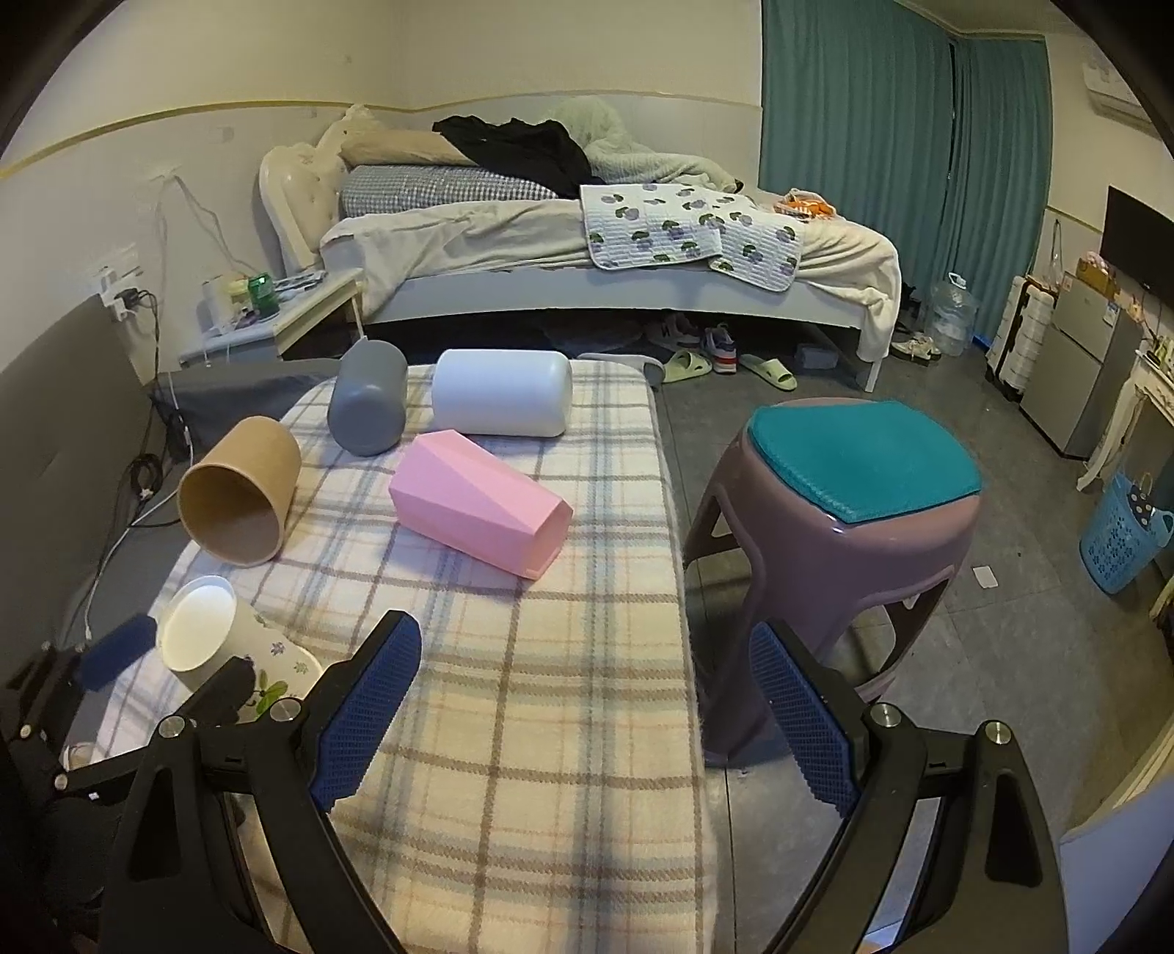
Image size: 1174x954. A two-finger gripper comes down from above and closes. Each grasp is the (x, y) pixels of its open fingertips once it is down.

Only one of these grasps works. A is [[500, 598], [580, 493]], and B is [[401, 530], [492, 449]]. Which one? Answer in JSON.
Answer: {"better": "B", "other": "off_balance"}

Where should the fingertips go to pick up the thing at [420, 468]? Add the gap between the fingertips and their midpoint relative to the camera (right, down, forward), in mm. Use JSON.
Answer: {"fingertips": [[416, 543], [506, 454]], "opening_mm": 90, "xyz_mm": [-73, 1, 266]}

